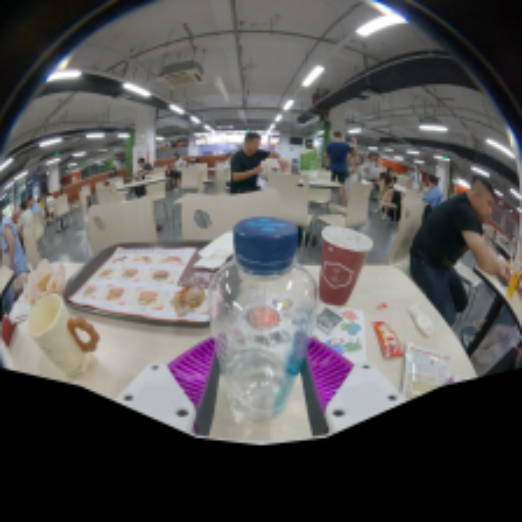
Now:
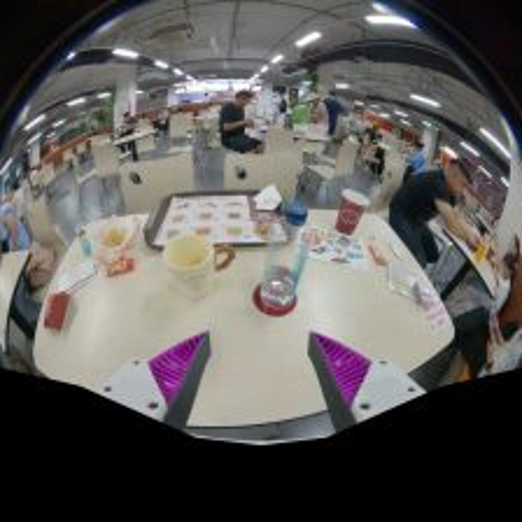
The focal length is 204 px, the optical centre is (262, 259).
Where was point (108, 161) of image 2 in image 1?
[112, 203]
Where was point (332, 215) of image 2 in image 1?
[317, 273]
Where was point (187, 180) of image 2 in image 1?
[149, 229]
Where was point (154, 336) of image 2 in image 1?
out of view
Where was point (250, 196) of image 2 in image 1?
[198, 249]
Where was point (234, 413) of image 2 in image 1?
out of view
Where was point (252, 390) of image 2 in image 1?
out of view
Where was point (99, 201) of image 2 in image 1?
hidden
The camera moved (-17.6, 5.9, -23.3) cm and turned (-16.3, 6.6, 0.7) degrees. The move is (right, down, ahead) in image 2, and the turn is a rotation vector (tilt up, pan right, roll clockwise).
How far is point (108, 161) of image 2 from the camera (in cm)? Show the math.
Same point in image 1: (112, 203)
Lens distortion: too large to triangulate
Estimated depth ≈ 149.9 cm
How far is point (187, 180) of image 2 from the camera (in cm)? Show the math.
Same point in image 1: (149, 229)
Lens distortion: too large to triangulate
Estimated depth ≈ 78.4 cm
